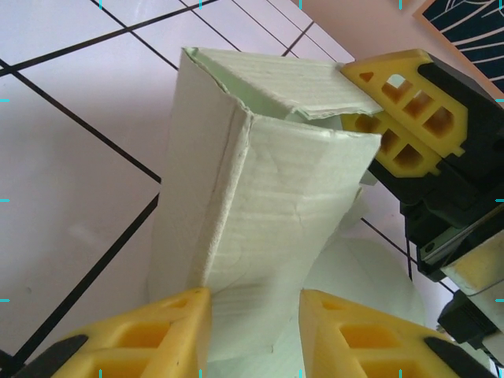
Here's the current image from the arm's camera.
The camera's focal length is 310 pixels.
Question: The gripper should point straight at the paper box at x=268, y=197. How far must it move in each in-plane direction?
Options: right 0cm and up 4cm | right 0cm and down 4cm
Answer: right 0cm and up 4cm

